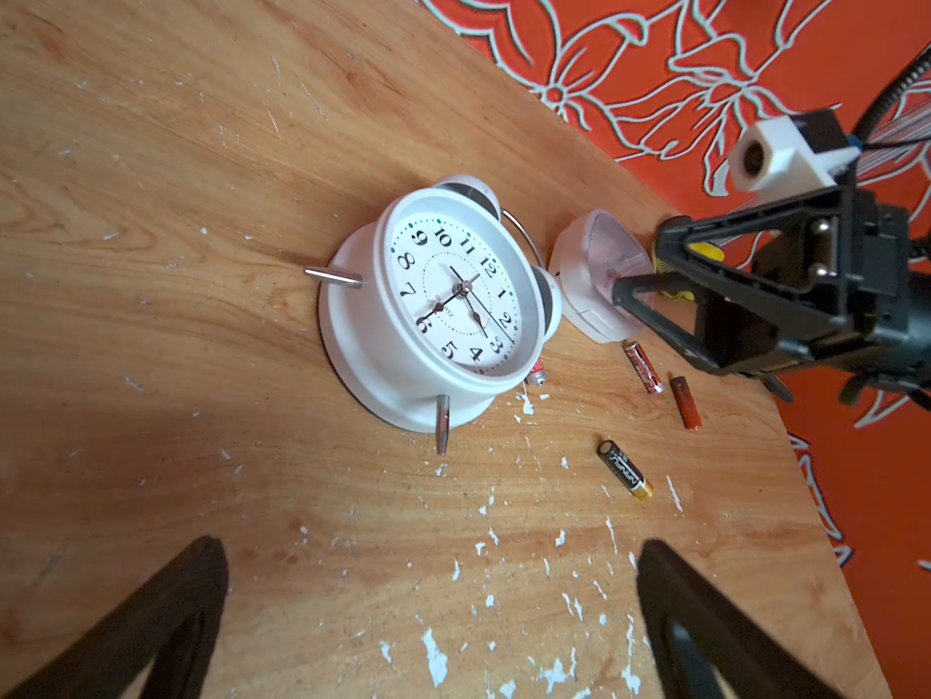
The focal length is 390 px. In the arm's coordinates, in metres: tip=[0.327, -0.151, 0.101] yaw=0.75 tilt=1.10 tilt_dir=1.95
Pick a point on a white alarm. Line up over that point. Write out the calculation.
White alarm: pixel (436, 324)
Where the gripper would land: (317, 565)
Gap right in the picture: about 0.026 m
Gap up in the picture: about 0.093 m
Picture right, in the arm's axes = (cos(yaw), sin(yaw)) = (cos(0.75), sin(0.75)) = (0.732, 0.682)
Picture up, in the arm's axes = (-sin(yaw), cos(yaw)) = (-0.682, 0.732)
Move = gap right * picture right + gap up * picture up = 0.026 * (0.732, 0.682) + 0.093 * (-0.682, 0.732) = (-0.044, 0.086) m
New position = tip + move = (0.327, -0.151) + (-0.044, 0.086) = (0.283, -0.065) m
Distance to move = sqrt((-0.044)^2 + 0.086^2) = 0.097 m
Lined up before moving (within 0.02 m)? 0.097 >= 0.02, so no
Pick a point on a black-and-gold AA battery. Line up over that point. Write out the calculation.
Black-and-gold AA battery: pixel (626, 472)
Where the gripper would land: (317, 565)
Gap right in the picture: about 0.215 m
Gap up in the picture: about 0.058 m
Picture right, in the arm's axes = (cos(yaw), sin(yaw)) = (cos(0.75), sin(0.75)) = (0.732, 0.682)
Picture up, in the arm's axes = (-sin(yaw), cos(yaw)) = (-0.682, 0.732)
Move = gap right * picture right + gap up * picture up = 0.215 * (0.732, 0.682) + 0.058 * (-0.682, 0.732) = (0.118, 0.189) m
New position = tip + move = (0.327, -0.151) + (0.118, 0.189) = (0.445, 0.038) m
Distance to move = sqrt(0.118^2 + 0.189^2) = 0.223 m
Lined up before moving (within 0.02 m)? 0.223 >= 0.02, so no
